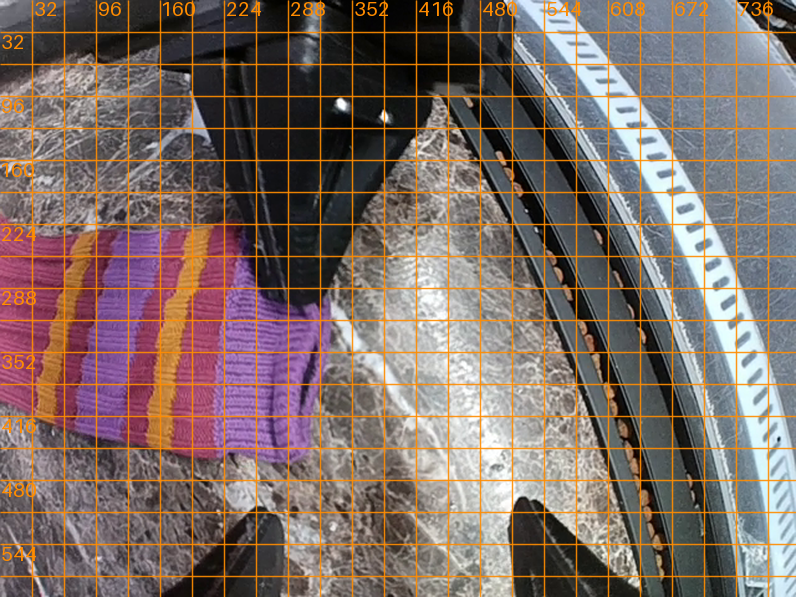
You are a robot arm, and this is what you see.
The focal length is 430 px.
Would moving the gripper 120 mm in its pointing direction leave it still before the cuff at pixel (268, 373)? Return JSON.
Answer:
{"answer": false}
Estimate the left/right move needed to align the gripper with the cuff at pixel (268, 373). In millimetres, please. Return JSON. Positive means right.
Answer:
{"right_mm": -42}
